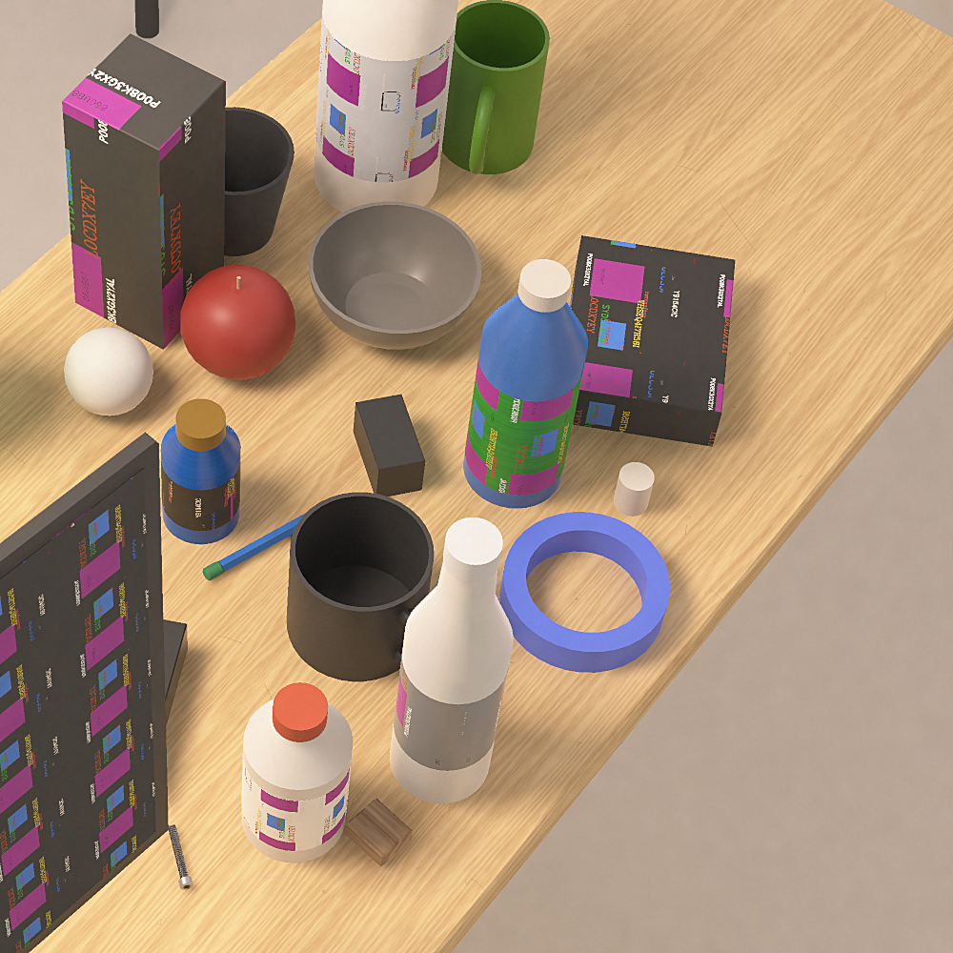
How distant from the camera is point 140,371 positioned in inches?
61.23

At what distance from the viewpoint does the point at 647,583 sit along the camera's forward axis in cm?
151.9

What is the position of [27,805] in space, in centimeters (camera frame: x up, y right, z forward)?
(-14.8, -20.2, 109.8)

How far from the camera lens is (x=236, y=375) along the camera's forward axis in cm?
158.6

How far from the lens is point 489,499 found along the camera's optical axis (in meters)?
1.572

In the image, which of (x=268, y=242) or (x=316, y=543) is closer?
(x=316, y=543)

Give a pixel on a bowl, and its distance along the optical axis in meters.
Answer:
[394, 273], 1.673 meters

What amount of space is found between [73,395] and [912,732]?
1.155m

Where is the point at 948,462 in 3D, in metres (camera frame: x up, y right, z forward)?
(0.015, 0.509, 2.637)

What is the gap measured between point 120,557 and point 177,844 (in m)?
0.425

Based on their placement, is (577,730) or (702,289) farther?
(702,289)

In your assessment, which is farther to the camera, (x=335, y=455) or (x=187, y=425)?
(x=335, y=455)

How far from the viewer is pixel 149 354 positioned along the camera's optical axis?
157.1 cm

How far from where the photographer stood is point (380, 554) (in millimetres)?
1517

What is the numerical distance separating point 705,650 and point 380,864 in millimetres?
1095

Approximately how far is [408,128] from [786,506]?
0.356 meters

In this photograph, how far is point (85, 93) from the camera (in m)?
1.489

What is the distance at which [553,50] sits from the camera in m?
1.821
